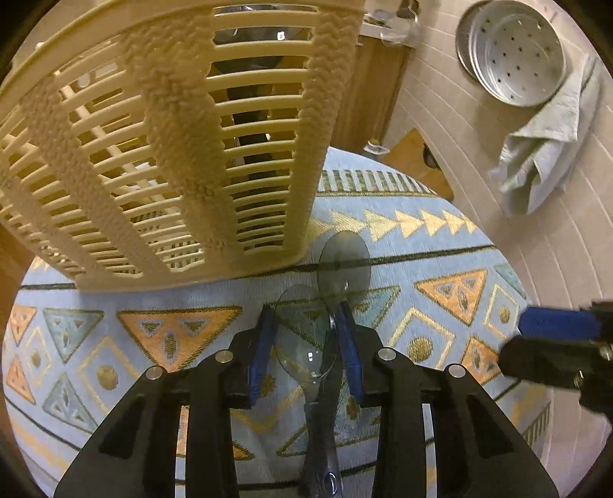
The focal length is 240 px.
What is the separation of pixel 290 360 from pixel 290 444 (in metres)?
0.050

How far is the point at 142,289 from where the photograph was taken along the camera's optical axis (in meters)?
0.127

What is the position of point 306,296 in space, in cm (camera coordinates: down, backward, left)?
(2.5, -14.0, 0.0)

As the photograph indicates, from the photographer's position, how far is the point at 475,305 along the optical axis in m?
0.149

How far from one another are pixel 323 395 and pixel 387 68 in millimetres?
998

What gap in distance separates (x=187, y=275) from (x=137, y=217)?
0.055 meters

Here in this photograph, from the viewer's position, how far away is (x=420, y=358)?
128 millimetres

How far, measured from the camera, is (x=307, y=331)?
0.427ft

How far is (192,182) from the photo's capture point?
0.072m

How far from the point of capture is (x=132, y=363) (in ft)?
0.342

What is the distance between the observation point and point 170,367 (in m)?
0.109

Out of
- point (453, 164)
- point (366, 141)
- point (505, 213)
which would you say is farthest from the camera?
point (366, 141)

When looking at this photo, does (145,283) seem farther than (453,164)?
No

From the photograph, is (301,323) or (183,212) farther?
(301,323)

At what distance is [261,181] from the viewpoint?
85 mm

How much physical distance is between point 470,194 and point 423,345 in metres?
0.549

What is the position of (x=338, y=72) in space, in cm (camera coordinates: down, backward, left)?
(-5.2, -5.2, -0.9)
